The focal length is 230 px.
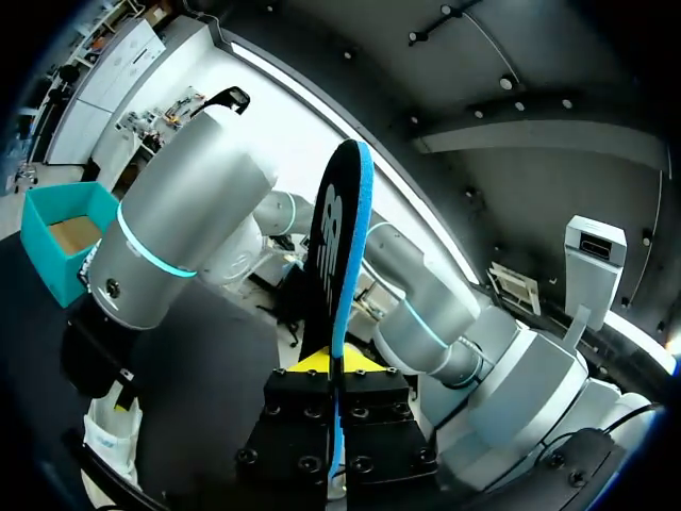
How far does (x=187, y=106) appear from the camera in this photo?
6.730ft

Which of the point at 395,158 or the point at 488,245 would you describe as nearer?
the point at 395,158

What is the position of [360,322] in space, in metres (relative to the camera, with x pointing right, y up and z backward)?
(0.374, -1.077, -3.866)

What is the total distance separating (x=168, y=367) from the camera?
0.377 metres

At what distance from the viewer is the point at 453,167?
9.692ft

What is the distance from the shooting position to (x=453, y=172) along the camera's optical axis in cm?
307.0

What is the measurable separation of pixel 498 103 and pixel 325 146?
2.320 metres

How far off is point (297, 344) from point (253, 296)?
40.40 inches

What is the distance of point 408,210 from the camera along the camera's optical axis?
11.763ft

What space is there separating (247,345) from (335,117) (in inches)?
112.26

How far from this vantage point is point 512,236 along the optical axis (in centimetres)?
293.1

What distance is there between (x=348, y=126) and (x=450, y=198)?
197.6 centimetres

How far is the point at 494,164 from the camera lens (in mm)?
2210

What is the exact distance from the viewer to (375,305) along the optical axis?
12.663 feet

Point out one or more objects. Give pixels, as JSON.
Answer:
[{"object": "insole", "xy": [337, 245]}]

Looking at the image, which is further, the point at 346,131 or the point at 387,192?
the point at 387,192

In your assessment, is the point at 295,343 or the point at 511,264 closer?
the point at 295,343

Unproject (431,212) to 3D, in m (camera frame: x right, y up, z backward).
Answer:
(1.459, 0.767, -3.287)
